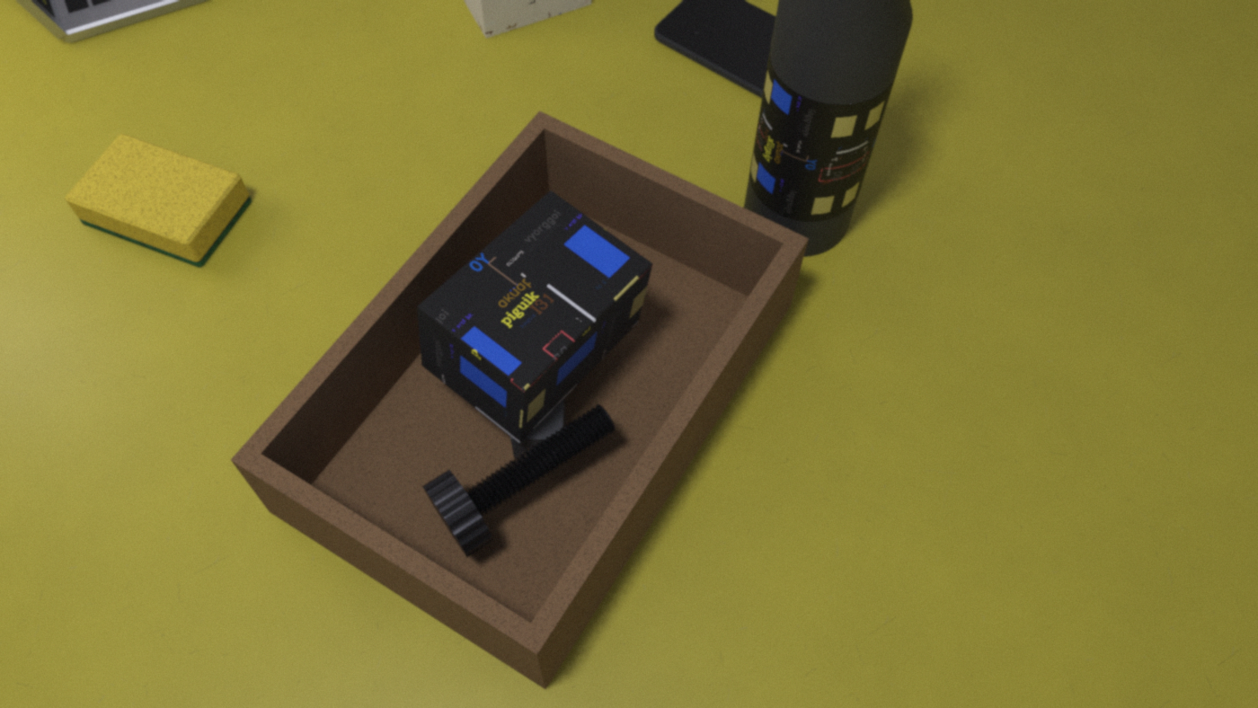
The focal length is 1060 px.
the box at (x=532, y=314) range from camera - 23.2 inches
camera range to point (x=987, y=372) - 27.3 inches
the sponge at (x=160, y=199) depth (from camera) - 28.3 inches
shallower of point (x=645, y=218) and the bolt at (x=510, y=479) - the bolt at (x=510, y=479)
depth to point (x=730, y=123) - 31.5 inches
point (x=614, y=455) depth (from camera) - 25.8 inches
